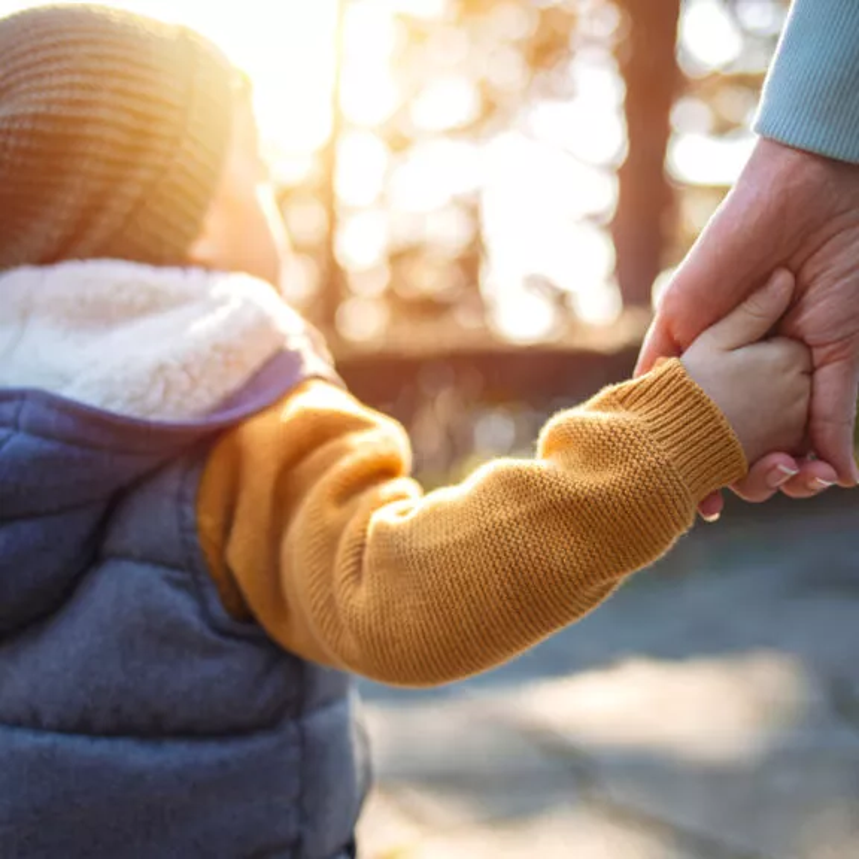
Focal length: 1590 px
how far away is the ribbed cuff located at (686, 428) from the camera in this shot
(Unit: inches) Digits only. 25.0
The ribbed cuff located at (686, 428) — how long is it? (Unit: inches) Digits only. 2.2
